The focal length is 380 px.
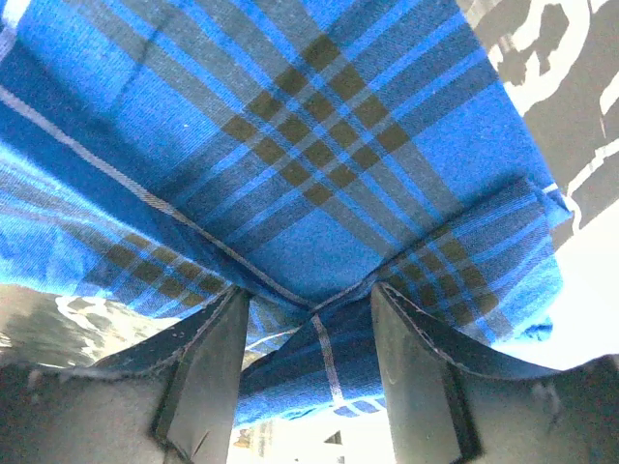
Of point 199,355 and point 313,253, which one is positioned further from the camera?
point 313,253

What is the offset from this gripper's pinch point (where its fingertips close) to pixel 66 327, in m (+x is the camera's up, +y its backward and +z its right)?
(-0.022, -0.019, -0.109)

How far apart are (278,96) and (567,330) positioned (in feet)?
0.574

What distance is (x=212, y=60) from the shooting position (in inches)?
3.38

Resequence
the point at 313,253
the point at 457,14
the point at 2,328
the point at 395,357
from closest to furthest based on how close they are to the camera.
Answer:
the point at 457,14
the point at 395,357
the point at 313,253
the point at 2,328

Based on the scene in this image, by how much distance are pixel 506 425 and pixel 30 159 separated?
108 mm

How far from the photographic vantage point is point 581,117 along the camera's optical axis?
102 mm

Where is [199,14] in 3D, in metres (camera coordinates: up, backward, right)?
(0.046, -0.078, -0.024)

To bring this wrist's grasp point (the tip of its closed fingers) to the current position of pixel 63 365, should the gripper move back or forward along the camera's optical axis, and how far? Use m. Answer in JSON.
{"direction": "forward", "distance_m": 0.045}

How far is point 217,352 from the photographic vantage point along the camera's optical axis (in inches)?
3.86

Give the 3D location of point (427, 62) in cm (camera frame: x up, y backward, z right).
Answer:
(4.0, -8.7, 2.6)

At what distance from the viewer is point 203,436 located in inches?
3.43

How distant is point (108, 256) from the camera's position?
123mm

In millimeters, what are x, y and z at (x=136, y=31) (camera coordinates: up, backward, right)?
(44, -80, -38)

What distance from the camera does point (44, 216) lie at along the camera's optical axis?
10.9cm

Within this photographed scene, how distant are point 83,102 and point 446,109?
8.9cm

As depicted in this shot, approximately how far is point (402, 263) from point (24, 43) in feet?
0.376

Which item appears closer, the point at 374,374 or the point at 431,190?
the point at 431,190

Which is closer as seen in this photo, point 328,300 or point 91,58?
point 91,58

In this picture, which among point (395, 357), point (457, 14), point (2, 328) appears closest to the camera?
point (457, 14)

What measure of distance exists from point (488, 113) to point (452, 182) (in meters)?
0.021

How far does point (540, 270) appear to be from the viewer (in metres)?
0.122

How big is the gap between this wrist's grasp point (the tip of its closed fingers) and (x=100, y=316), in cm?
9.3

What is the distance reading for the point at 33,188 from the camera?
98mm

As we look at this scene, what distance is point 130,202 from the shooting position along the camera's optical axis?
0.348ft

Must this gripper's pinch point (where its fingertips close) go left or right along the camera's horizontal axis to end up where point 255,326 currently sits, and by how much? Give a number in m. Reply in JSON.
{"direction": "left", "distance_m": 0.021}

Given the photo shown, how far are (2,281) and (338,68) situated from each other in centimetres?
12.1
